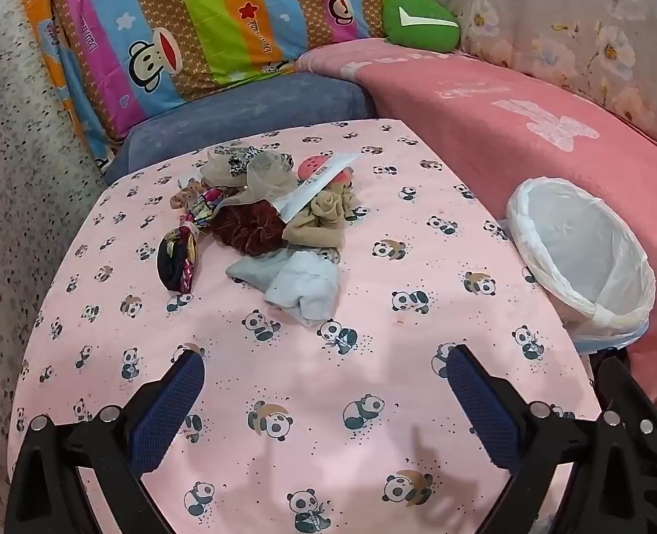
what is distance between the point at (191,371) and the point at (258,217)
(1) 112.3 cm
(2) 51.2 cm
(3) 23.4 cm
(4) 246.3 cm
Answer:
(3)
Length of the straight line joining the point at (176,396) and the point at (188,317)?
(1) 10.7 cm
(2) 21.7 cm
Answer:
(2)
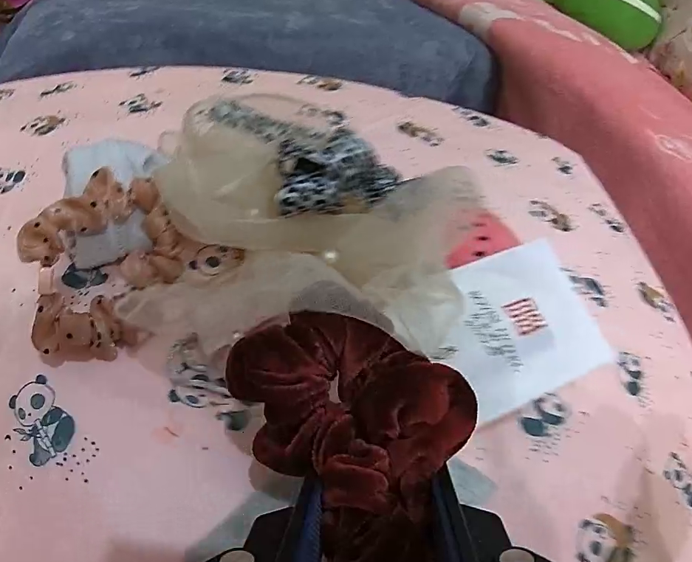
what is distance between the point at (117,320) and the point at (148,389)
(1) 1.4 cm
(2) 6.8 cm
(3) 14.9 cm
(4) 3.1 cm
Answer:
(4)
Length of the straight line joining the point at (435,30) and the point at (533,321)?
(1) 95.7 cm
(2) 61.8 cm
Answer:
(2)
